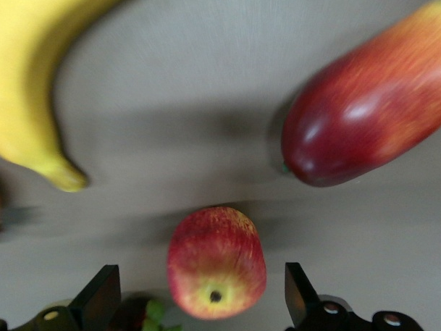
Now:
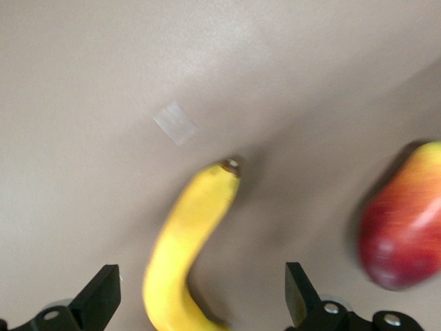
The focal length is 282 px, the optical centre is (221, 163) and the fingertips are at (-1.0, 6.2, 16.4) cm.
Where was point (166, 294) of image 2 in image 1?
out of view
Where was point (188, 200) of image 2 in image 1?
out of view
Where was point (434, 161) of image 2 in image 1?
[428, 18]
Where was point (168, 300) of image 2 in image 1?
out of view
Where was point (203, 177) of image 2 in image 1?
out of view
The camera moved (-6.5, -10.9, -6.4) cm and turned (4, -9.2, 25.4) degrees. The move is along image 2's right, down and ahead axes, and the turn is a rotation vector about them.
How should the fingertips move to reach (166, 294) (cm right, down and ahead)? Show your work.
In image 1: out of view, so can't triangulate
Depth ≈ 23.0 cm
Right of the camera = (x - centre x) * depth / focal length = (166 - 221) * 23.0 / 282 = -4.5 cm
Down from the camera = (y - centre y) * depth / focal length = (294 - 163) * 23.0 / 282 = 10.7 cm
From the fingertips = (right, down, depth) - fingertips = (-4.5, 10.7, 23.0) - (-1.0, 6.2, 16.4) = (-3.5, 4.5, 6.6) cm
Between the fingers? no
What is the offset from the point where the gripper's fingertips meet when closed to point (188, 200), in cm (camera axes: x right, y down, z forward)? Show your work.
In image 1: out of view, so can't triangulate
Depth ≈ 22.3 cm
Right of the camera = (x - centre x) * depth / focal length = (188 - 221) * 22.3 / 282 = -2.6 cm
Down from the camera = (y - centre y) * depth / focal length = (200 - 163) * 22.3 / 282 = 2.9 cm
From the fingertips = (right, down, depth) - fingertips = (-2.6, 2.9, 22.3) - (-1.0, 6.2, 16.4) = (-1.6, -3.3, 5.9) cm
Between the fingers? no
